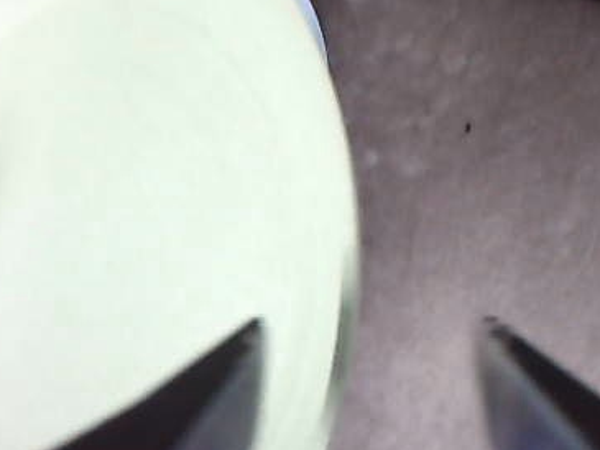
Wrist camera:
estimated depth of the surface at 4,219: 24.0 centimetres.
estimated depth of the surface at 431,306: 38.2 centimetres.
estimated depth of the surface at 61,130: 23.1 centimetres.
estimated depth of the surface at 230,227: 20.9 centimetres.
